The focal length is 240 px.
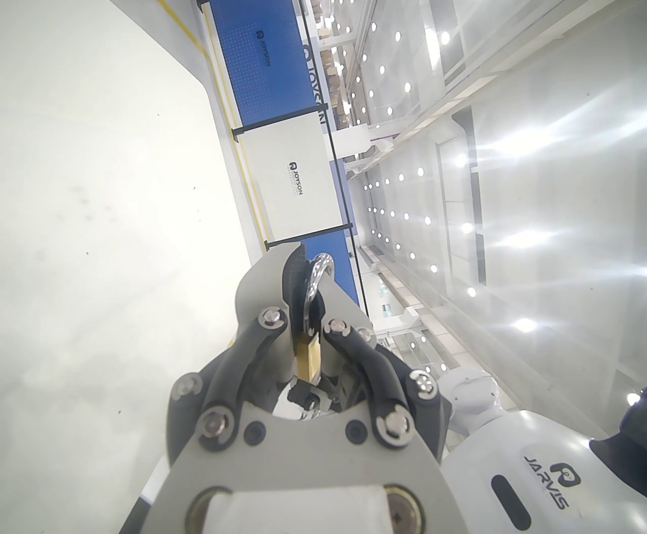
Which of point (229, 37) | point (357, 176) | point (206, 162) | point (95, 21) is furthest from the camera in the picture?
point (357, 176)

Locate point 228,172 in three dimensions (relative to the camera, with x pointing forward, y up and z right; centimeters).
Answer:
(257.9, 101.7, -92.0)

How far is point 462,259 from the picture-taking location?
16.405 ft

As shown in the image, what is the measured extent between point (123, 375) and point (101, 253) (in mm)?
133

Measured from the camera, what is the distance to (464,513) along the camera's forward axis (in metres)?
0.310

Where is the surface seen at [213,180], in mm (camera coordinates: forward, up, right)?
(573, 208, -242)

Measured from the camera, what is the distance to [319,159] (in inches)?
113.93

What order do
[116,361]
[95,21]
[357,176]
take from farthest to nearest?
[357,176], [95,21], [116,361]

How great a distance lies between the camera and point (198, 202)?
48.4 centimetres

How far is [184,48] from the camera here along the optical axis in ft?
6.533

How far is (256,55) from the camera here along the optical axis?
258.3 centimetres

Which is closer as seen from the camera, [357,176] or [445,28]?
[445,28]

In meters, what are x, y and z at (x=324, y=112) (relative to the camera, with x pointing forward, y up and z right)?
(2.762, 1.794, 0.124)

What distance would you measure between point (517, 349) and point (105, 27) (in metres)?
5.574

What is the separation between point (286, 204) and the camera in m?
3.069

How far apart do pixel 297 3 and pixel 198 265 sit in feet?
11.324

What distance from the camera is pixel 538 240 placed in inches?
127.36

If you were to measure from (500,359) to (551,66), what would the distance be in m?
4.574

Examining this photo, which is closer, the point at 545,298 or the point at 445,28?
the point at 545,298

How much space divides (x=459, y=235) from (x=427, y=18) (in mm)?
3942

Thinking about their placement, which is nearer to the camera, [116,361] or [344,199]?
[116,361]

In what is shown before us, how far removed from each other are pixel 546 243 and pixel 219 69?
4.696 m

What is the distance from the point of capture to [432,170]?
5287 millimetres
